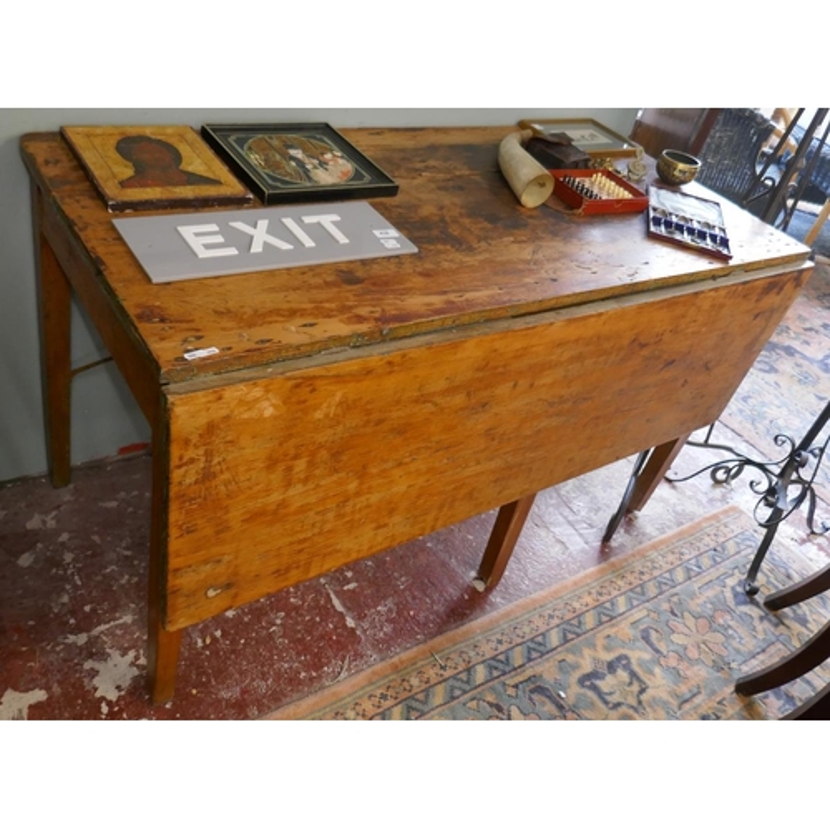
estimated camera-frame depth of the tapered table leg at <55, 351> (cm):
264
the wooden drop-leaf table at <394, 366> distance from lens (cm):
211
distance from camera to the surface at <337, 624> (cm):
272
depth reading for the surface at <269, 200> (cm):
233
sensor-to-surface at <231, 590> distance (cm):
222
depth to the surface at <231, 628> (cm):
266
